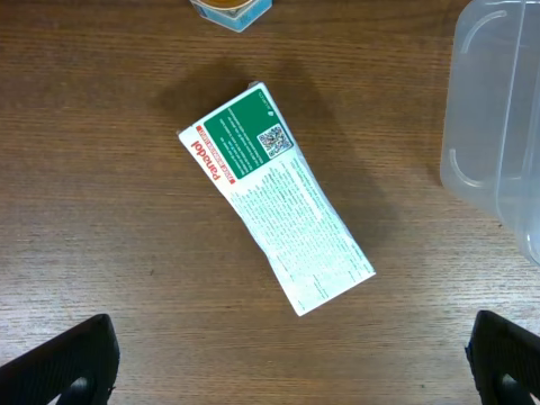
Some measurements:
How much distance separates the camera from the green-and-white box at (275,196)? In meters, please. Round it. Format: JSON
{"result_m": 0.19}
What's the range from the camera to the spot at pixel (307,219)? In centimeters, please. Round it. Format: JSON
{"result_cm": 19}
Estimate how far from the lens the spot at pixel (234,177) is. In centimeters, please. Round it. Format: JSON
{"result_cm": 19}
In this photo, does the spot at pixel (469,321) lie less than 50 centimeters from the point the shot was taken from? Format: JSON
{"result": true}
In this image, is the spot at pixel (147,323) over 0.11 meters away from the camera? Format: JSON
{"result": true}
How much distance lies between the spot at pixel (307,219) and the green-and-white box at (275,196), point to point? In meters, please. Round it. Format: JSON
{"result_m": 0.02}
